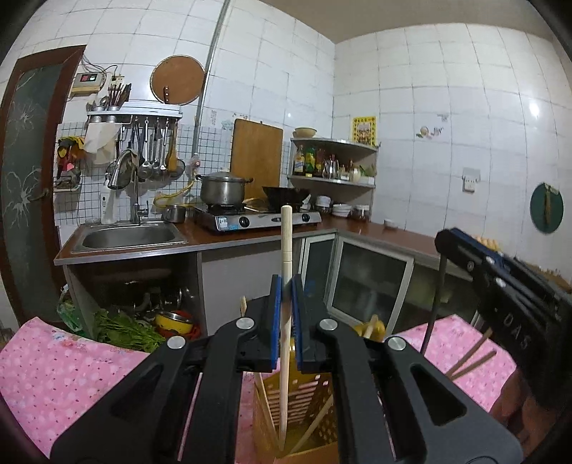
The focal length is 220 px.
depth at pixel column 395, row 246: 43.8 inches
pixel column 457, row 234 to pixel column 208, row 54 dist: 66.4 inches
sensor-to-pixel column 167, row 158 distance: 43.6 inches
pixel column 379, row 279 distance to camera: 48.9 inches
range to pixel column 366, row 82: 66.0 inches
